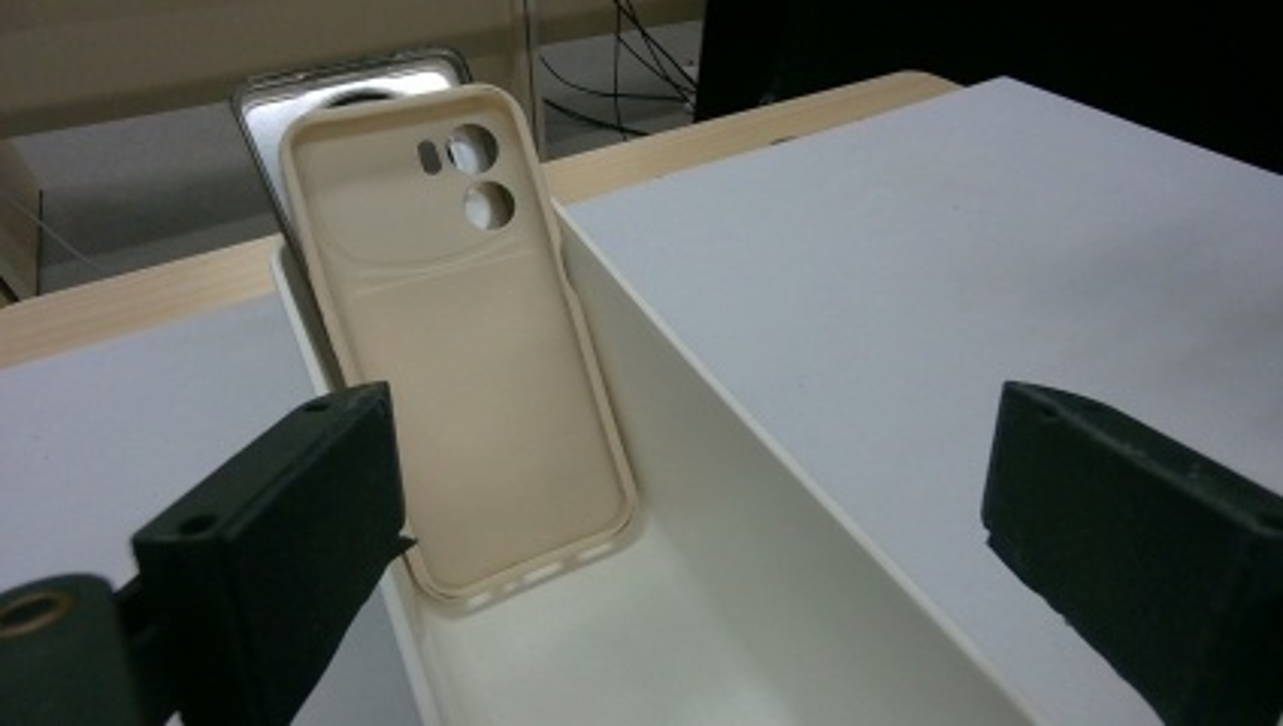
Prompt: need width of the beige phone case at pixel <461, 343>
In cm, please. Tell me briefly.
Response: Edge to edge, the beige phone case at pixel <461, 343> spans 8.3 cm.

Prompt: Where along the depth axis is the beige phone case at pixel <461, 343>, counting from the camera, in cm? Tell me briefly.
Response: The z-distance from the camera to the beige phone case at pixel <461, 343> is 23.1 cm.

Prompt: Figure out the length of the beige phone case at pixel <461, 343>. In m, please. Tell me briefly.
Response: A ruler laid along the beige phone case at pixel <461, 343> would read about 0.171 m.

